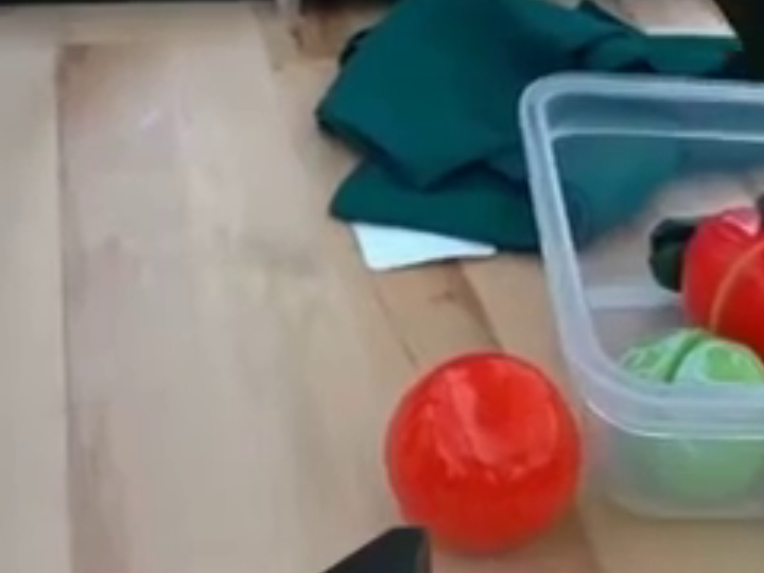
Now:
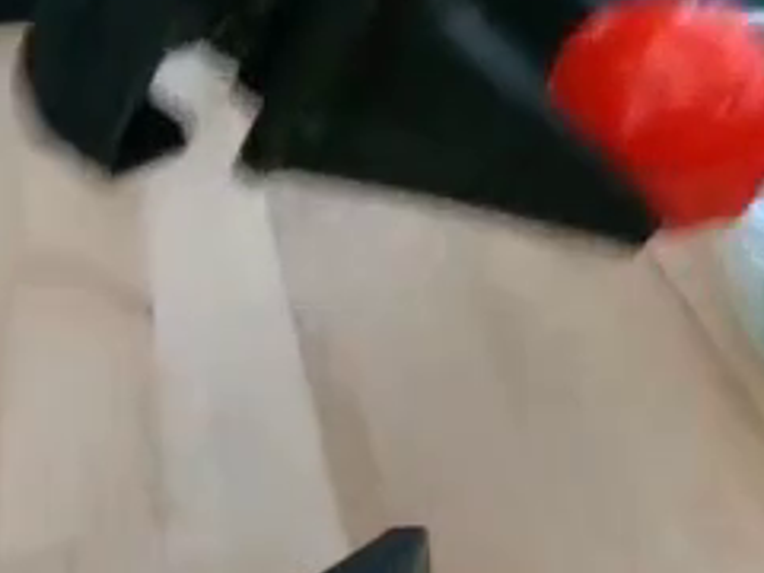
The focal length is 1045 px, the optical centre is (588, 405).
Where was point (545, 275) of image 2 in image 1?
[375, 371]
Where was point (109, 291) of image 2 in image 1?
out of view
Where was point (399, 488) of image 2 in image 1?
out of view
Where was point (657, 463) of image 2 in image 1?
out of view
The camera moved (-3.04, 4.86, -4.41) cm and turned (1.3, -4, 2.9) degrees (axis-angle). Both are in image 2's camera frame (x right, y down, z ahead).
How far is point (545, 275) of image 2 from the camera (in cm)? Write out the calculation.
Match in image 1: (375, 371)
Lens distortion: small
Without the rotation = (375, 371) rotated by (-1.3, 4, -2.9) degrees = (449, 404)
Parallax in y = 404 - 275 = 129 px
Pixels from centre = 404 - 405 = -1 px
Depth = (focal length · move down - pixels from centre · move ahead) / parallax = (1045 · 4.86 - (-1) · (-4.41)) / 129 = (5078.7 - 4.41) / 129 = 5074.29 / 129 = 39.3 cm
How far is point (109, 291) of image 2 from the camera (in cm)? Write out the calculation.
Match in image 1: out of view, so can't triangulate
Depth by eye ≈ 37.3 cm
